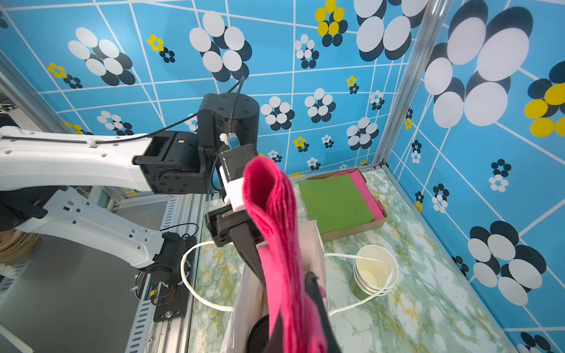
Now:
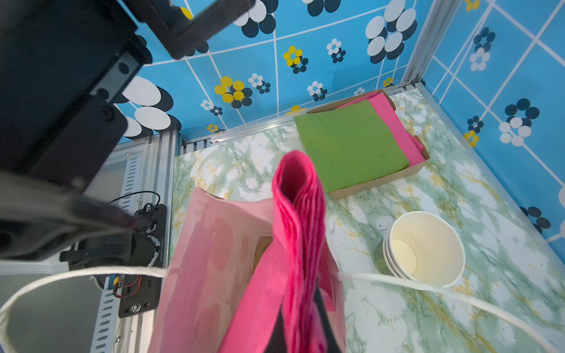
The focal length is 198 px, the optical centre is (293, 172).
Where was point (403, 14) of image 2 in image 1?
[369, 125]
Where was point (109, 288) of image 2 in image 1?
[146, 299]
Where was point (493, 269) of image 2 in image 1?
[432, 298]
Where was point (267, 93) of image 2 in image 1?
[279, 162]
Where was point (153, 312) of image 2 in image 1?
[180, 321]
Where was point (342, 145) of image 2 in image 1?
[329, 203]
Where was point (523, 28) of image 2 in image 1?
[433, 145]
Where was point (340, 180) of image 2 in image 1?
[328, 226]
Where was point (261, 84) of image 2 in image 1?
[276, 156]
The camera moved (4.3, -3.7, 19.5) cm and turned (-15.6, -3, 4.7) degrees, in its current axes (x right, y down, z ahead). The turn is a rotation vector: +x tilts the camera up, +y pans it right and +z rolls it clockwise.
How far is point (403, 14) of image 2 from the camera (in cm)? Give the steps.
Match in image 1: (369, 125)
Lens distortion: small, but non-square pixels can throw off triangulation
Depth ≈ 47.1 cm
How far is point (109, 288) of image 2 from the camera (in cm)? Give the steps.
Match in image 1: (146, 299)
Lens distortion: small, but non-square pixels can throw off triangulation
Depth ≈ 38.4 cm
